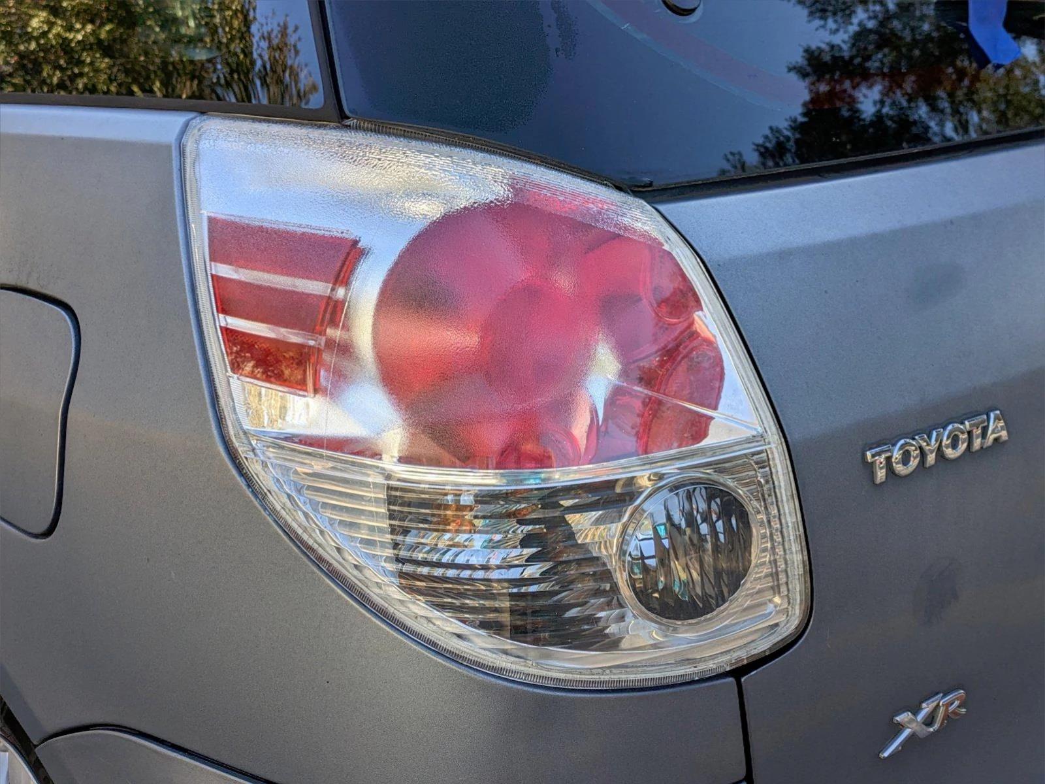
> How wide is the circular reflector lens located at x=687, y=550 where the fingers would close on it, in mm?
around 80 millimeters
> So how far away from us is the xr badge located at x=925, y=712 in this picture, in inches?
around 35.8 inches
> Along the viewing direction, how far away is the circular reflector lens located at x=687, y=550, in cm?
around 81.5 centimeters
